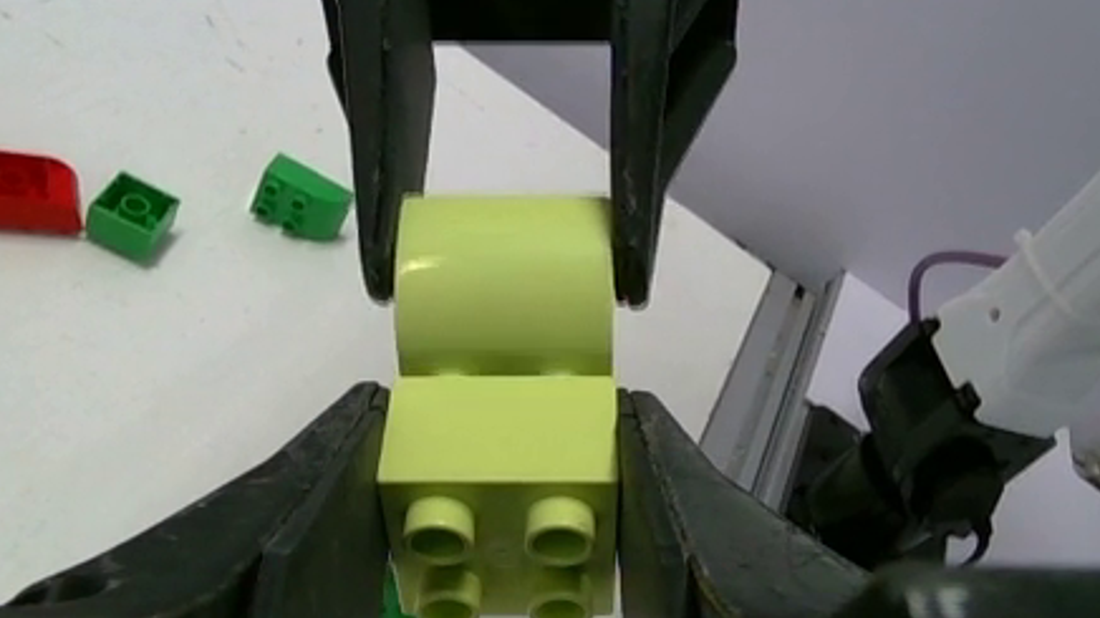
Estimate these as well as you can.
On screen, relative to the dark green curved brick at pixel (132, 215), is the pale yellow-green lego at pixel (495, 480) up or down? Format: JSON Answer: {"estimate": "down"}
Relative to the dark green curved brick at pixel (132, 215), is the pale yellow-green lego at pixel (495, 480) closer to or farther from the camera? Format: JSON Answer: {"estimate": "closer"}
Toward the dark green curved brick at pixel (132, 215): must the pale yellow-green lego at pixel (495, 480) shift left or right in the frame? Format: JSON Answer: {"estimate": "left"}
Is the dark green curved brick at pixel (132, 215) narrow enough for the robot's fingers, which open to 6.1 centimeters? Format: JSON Answer: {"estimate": true}
